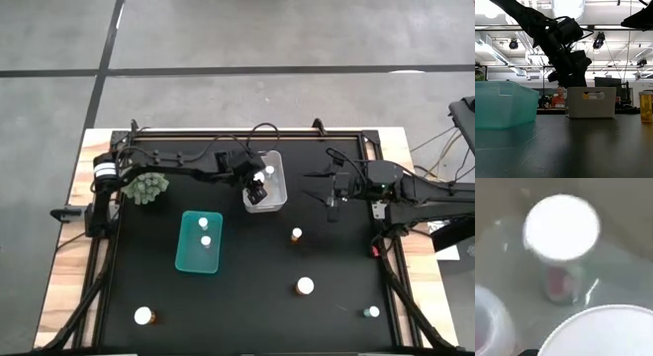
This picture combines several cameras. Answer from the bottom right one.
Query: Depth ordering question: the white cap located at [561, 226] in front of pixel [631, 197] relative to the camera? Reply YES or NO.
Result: YES
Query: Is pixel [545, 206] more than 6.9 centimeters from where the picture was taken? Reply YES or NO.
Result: YES
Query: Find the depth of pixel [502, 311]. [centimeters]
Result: ~12.2 centimeters
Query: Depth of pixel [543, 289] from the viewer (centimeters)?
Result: ~18.2 centimeters
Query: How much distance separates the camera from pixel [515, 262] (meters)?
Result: ~0.193 meters
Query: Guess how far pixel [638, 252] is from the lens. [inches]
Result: ~7.4 inches
